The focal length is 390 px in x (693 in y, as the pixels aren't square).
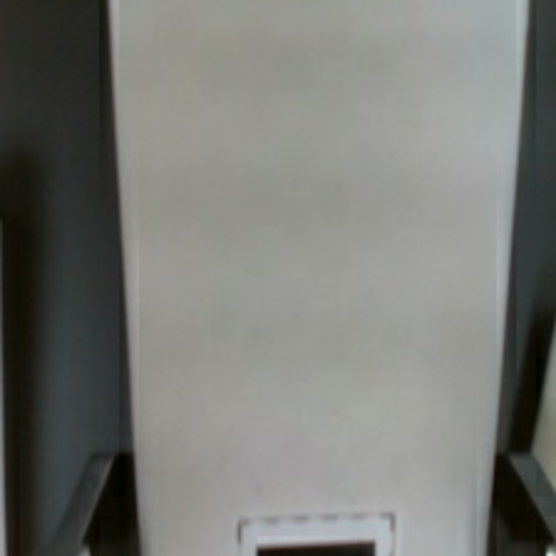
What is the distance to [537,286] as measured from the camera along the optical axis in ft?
0.852

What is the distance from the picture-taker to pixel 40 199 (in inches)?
8.75

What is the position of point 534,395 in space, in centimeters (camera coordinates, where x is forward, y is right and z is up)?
(27.2, 17.5, -4.8)

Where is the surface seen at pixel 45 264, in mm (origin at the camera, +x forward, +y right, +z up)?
(228, -137, 3)

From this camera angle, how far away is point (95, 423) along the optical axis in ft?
0.801

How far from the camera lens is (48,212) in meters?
0.224

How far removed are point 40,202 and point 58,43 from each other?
5.1 centimetres

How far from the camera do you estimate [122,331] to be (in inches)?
9.41

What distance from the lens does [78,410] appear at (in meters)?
0.242

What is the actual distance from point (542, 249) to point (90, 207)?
281mm

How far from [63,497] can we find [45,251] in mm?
90

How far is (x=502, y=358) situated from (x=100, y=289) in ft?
0.810

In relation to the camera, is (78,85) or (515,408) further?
(515,408)

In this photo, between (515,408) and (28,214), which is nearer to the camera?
(28,214)

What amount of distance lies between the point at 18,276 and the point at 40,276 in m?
0.012

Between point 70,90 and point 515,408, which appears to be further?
point 515,408

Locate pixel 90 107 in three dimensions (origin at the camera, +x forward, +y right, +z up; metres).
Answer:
(0.218, -0.106, 0.051)

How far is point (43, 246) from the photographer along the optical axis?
0.226 m

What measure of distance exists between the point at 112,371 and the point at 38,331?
4.4 cm

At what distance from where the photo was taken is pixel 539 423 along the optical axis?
0.272 meters

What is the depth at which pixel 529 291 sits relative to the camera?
259mm
